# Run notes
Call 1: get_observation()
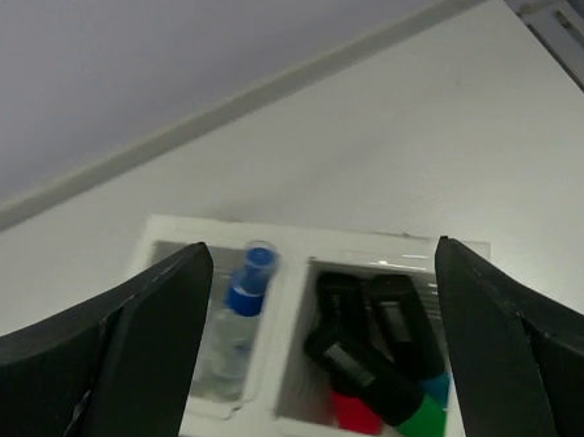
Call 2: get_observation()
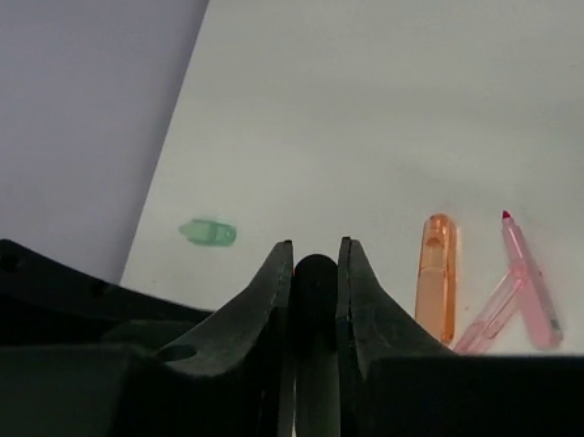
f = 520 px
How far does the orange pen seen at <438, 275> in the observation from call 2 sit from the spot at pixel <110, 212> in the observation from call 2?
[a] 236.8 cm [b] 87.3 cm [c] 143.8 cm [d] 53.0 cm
[d] 53.0 cm
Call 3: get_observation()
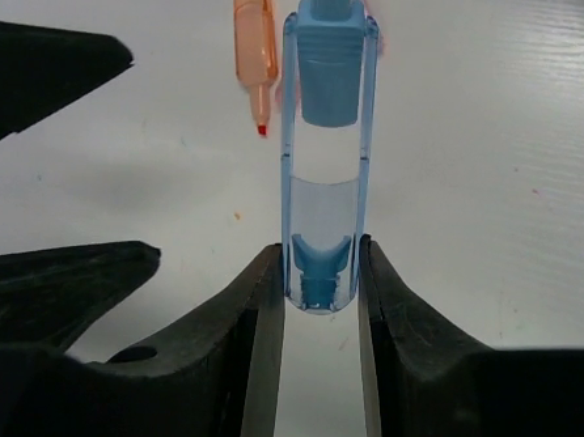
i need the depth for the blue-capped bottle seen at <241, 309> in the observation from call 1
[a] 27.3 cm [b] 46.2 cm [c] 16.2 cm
[a] 27.3 cm
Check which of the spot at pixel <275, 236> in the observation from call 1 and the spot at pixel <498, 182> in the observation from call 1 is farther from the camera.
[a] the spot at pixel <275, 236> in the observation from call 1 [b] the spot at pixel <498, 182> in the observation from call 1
[b] the spot at pixel <498, 182> in the observation from call 1
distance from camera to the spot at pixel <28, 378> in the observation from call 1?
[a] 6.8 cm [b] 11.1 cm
[a] 6.8 cm
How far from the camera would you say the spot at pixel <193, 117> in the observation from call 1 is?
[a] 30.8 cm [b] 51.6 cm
[b] 51.6 cm
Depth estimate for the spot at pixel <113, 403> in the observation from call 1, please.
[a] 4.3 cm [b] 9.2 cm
[b] 9.2 cm
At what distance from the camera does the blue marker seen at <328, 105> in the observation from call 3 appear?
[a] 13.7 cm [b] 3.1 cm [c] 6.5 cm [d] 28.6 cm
[a] 13.7 cm
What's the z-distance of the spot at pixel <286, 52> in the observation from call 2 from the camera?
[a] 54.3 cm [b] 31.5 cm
[a] 54.3 cm
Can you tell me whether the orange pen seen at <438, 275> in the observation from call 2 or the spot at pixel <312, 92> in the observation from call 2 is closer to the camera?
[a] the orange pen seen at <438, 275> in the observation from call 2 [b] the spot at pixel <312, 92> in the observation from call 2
[a] the orange pen seen at <438, 275> in the observation from call 2
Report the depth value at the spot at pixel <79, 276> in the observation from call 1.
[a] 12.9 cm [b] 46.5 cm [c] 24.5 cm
[b] 46.5 cm
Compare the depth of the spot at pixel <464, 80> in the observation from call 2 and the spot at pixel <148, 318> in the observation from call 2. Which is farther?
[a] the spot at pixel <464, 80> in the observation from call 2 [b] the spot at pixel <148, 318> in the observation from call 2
[a] the spot at pixel <464, 80> in the observation from call 2
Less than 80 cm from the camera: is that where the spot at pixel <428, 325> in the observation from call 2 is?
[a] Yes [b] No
[a] Yes
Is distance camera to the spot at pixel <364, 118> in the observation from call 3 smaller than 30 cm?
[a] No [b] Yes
[b] Yes
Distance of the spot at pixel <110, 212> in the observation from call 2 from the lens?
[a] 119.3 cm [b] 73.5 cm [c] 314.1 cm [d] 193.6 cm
[b] 73.5 cm
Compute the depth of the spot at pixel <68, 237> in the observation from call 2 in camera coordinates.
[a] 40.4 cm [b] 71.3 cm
[b] 71.3 cm
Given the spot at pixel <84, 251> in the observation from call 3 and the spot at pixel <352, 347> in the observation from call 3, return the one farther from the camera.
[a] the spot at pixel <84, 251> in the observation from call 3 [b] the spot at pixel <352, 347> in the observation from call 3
[b] the spot at pixel <352, 347> in the observation from call 3
